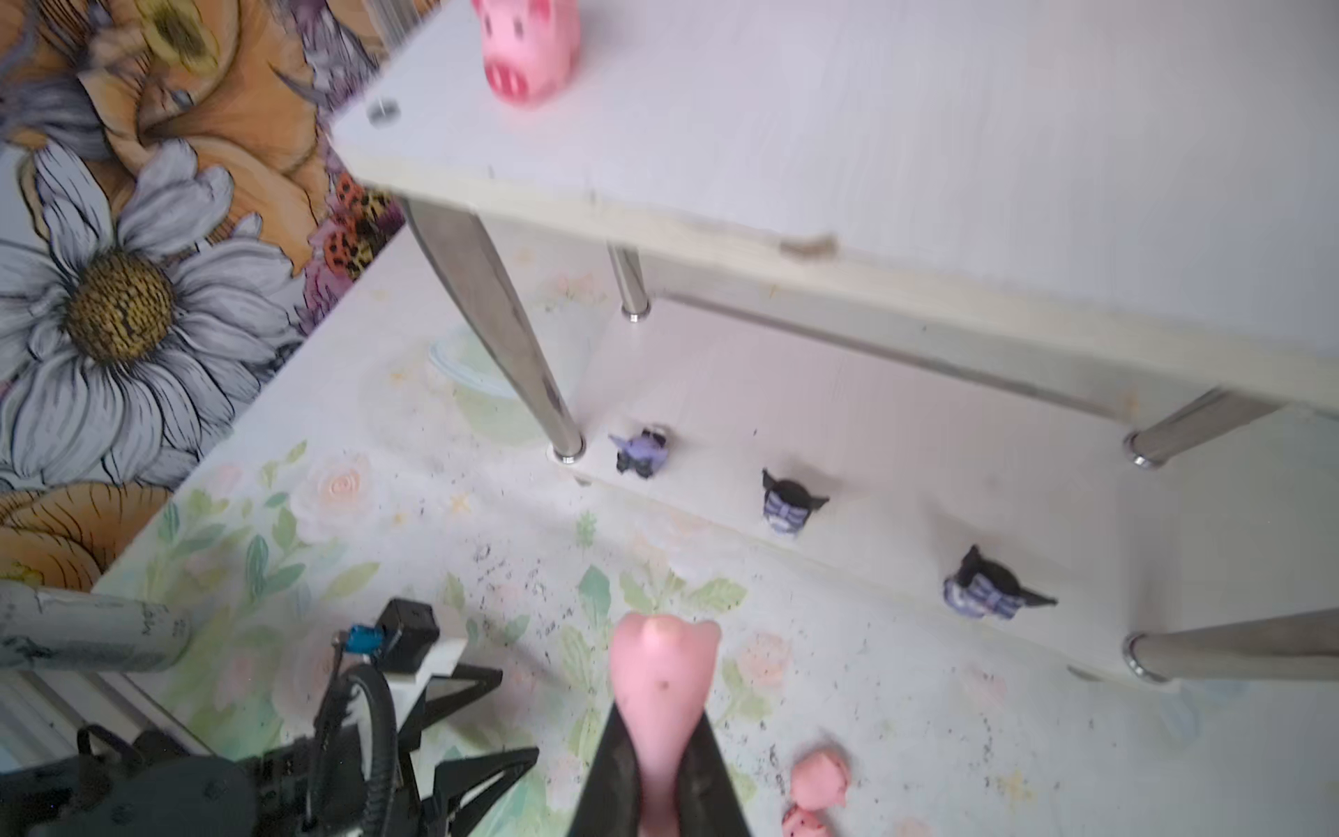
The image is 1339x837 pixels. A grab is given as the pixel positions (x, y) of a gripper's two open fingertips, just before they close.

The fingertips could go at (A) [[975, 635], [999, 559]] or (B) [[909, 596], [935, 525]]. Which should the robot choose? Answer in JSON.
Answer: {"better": "A", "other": "slips"}

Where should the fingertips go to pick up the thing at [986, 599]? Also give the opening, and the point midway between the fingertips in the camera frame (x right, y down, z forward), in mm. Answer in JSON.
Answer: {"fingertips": [[923, 557], [1046, 631]], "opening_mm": 83, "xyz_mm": [227, 98, 326]}

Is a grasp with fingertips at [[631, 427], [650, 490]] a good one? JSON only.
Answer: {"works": true}

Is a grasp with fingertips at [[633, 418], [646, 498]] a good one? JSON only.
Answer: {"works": true}

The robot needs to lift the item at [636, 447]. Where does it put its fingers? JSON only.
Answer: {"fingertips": [[633, 419], [655, 497]]}

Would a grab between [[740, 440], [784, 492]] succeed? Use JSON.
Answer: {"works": false, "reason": "finger_hits_object"}

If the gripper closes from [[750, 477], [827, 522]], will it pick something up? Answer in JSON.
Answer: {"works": true}

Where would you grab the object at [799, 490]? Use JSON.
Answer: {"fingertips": [[771, 538], [796, 477]]}

